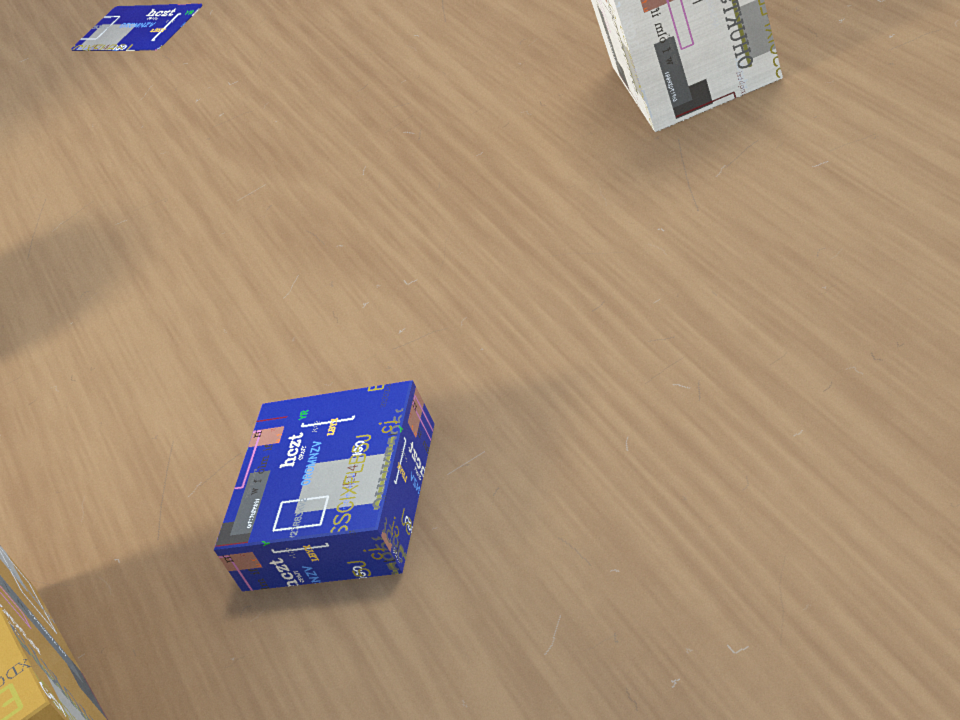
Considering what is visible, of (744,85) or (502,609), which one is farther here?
(744,85)

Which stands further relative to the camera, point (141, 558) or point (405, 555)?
point (141, 558)

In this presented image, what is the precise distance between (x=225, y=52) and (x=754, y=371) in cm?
49.7

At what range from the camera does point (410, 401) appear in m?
0.61

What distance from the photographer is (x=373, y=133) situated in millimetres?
826

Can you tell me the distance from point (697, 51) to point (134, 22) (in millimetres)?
480

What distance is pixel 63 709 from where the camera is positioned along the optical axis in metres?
0.48

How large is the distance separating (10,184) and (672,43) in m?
0.44

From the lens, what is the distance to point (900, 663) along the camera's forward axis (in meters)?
0.48

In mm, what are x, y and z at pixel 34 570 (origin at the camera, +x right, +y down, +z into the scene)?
(-192, 90, 652)

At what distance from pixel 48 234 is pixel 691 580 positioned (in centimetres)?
48.7

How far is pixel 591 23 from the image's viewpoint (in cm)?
83.5

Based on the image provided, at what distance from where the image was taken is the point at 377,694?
53.9 centimetres

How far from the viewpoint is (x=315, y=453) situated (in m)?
0.60

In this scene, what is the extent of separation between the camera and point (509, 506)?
0.58 metres

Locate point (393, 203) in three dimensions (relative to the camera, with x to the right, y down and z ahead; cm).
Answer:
(-4.4, -7.9, 76.9)

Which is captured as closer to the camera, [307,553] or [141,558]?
[307,553]
